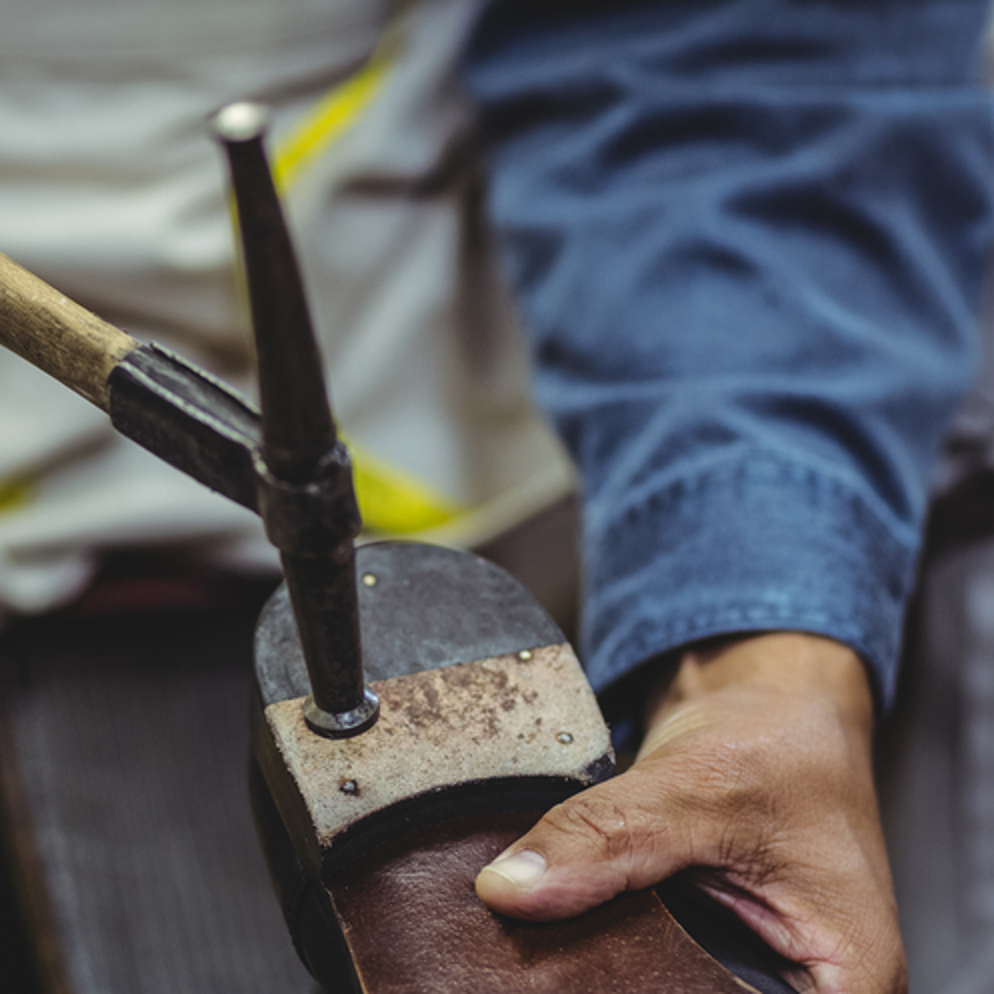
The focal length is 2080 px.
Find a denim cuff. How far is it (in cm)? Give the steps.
Location: (741, 569)
Edges: (589, 589), (917, 549)
Apparent size = √((917 − 589)² + (589 − 549)²) = 330 px
Real size ≈ 8.6 cm
Depth = focal length × real size / apparent size = 2080 × 8.6 / 330 = 54.2 cm
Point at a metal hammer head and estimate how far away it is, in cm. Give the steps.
Location: (297, 445)
Edges: (243, 103), (351, 733)
Apparent size = √((351 − 243)² + (733 − 103)²) = 639 px
Real size ≈ 12.1 cm
Depth = focal length × real size / apparent size = 2080 × 12.1 / 639 = 39.4 cm
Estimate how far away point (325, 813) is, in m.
0.44
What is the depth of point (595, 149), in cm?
63.0
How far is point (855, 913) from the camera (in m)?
0.47
